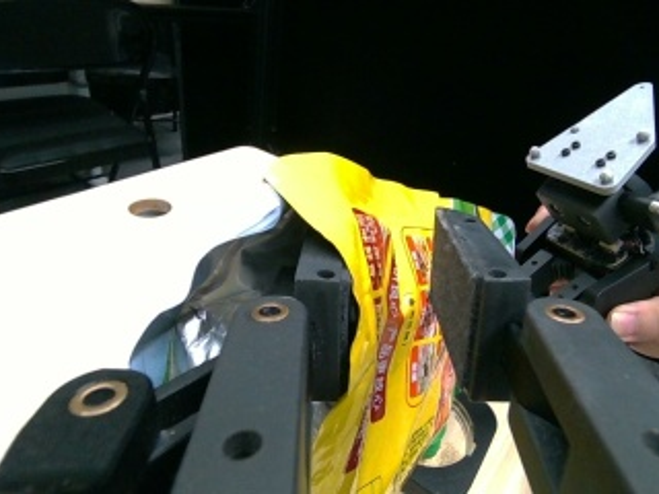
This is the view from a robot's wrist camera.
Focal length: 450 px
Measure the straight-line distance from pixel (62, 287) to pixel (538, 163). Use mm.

412 mm

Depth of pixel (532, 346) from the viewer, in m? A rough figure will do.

0.07 m

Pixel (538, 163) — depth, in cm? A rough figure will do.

23 cm

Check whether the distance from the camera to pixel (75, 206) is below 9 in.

no

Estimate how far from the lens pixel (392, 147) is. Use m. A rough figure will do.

1.15 m

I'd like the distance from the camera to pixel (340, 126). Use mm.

1258 mm

